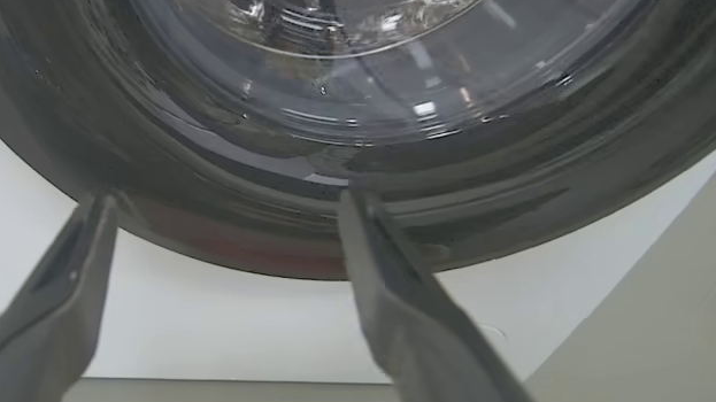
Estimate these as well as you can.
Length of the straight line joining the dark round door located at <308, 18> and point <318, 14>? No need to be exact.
Roughly 6 mm.

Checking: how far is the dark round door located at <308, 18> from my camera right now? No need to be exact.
Roughly 309 mm.

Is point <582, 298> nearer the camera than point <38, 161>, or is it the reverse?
Point <38, 161>.

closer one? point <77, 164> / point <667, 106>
Point <77, 164>.

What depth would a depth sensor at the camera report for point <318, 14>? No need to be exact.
Roughly 310 mm.

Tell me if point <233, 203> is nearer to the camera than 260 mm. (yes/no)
No.

